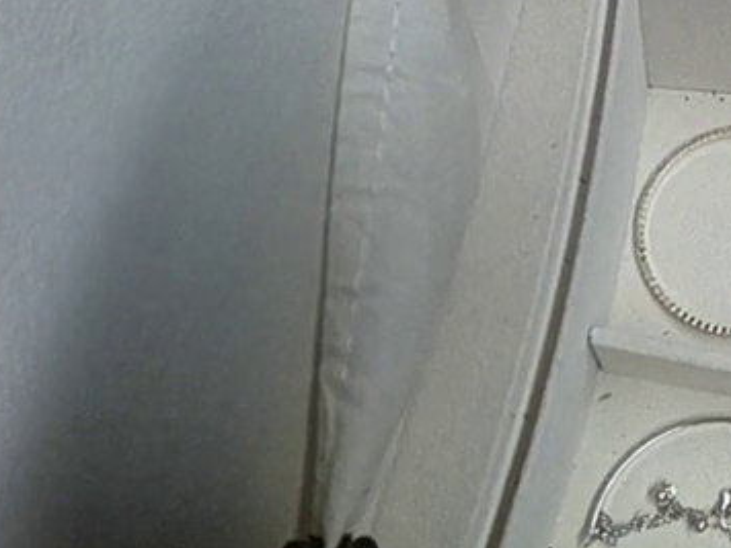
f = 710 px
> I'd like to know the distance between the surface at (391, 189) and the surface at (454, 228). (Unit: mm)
Estimated: 20 mm.
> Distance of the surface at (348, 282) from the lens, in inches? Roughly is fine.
It's roughly 4 in from the lens.
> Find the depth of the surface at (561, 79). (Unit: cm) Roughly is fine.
I'd estimate 13 cm.
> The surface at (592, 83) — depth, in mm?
Roughly 132 mm.
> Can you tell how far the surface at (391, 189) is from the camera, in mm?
Looks like 109 mm.
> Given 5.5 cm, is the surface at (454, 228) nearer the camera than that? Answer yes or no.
no
